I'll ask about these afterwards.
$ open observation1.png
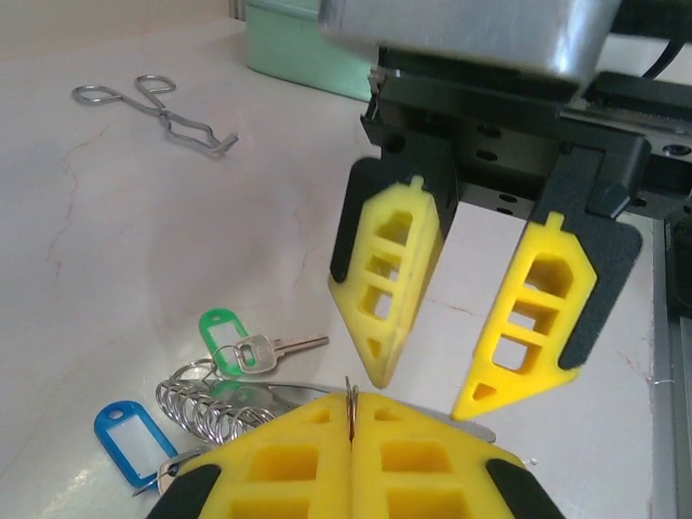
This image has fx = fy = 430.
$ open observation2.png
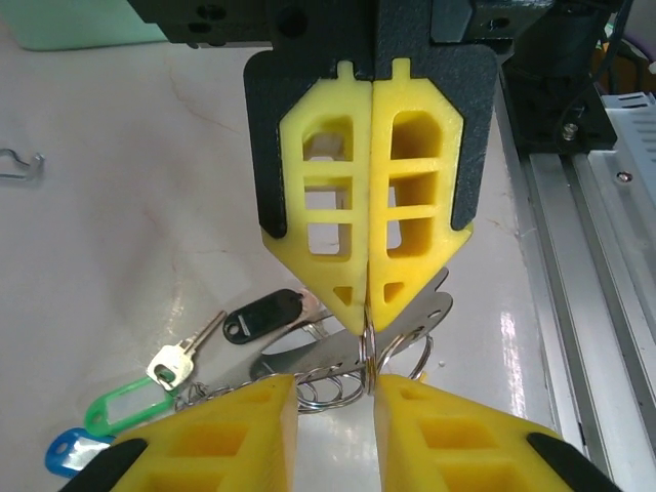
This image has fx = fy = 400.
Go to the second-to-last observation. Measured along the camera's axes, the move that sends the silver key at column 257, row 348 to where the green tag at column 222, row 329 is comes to 2cm left, 1cm up and 1cm forward.
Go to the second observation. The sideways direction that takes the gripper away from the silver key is right.
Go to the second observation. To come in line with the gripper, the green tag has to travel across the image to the right.
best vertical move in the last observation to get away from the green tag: up
